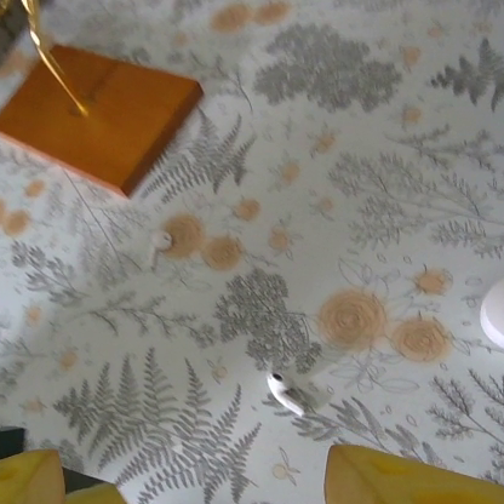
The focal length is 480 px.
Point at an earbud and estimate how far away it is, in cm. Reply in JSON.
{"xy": [278, 388], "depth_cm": 29.3}
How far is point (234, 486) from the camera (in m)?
0.290
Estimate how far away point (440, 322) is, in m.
0.283
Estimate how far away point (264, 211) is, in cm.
35.8
